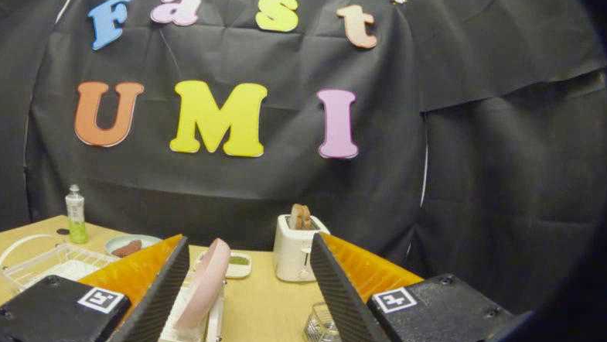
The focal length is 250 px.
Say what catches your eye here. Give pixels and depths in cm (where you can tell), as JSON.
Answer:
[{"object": "white boxy toaster", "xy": [297, 247], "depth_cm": 59.6}, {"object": "white dish rack", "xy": [199, 332]}, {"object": "shallow bowl", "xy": [131, 244], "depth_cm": 60.6}, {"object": "small clear ribbed glass", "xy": [322, 330]}, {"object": "white wire basket", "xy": [49, 262]}, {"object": "worktop", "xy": [261, 336]}]

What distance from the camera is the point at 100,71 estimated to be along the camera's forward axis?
2.206ft

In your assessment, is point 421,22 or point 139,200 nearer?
point 139,200

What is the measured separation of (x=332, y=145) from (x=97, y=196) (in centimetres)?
97.3

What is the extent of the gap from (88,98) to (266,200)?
86.5 cm

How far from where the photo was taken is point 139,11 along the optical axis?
681mm

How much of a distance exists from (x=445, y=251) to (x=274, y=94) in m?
1.015

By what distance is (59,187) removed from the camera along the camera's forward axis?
2.183ft

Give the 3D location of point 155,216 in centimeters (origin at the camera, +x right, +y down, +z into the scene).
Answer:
(-54.1, 21.4, 80.3)

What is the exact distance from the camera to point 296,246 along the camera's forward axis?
596 millimetres

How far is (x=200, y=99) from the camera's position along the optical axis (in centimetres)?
82.0

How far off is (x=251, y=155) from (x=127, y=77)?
610mm

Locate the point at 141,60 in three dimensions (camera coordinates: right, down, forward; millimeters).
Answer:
(-614, -485, 725)

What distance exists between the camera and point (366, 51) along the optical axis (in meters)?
0.990

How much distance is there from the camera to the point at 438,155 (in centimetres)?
96.2

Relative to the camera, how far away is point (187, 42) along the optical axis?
77.0 centimetres

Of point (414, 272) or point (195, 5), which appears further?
point (414, 272)

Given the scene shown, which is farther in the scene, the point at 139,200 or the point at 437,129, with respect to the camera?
the point at 437,129
